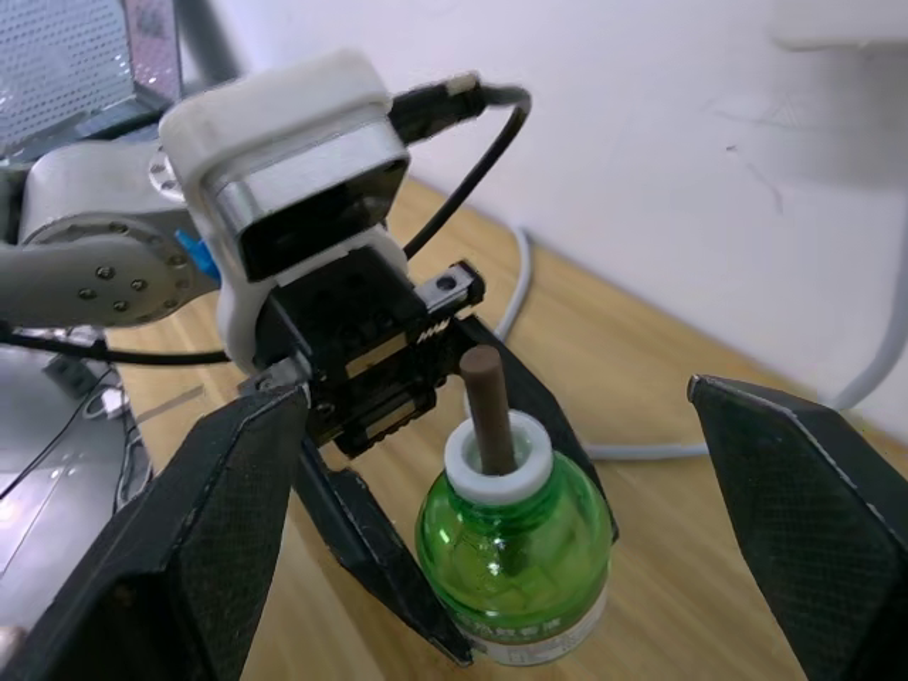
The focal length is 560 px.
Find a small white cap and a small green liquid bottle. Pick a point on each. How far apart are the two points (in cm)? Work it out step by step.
Small white cap: at (493, 490), depth ≈ 11.1 cm
Small green liquid bottle: at (515, 545), depth ≈ 12.0 cm
Gap across the image ≈ 1.6 cm
Depth gap = 12.0 - 11.1 = 0.9 cm
Straight-line distance = √(gap across the image² + depth gap²) = √(1.6² + 0.9²) = 1.8 cm
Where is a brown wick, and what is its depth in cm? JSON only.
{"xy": [480, 362], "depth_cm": 9.9}
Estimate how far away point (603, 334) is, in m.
0.339
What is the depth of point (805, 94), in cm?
20.5
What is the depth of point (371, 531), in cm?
13.0
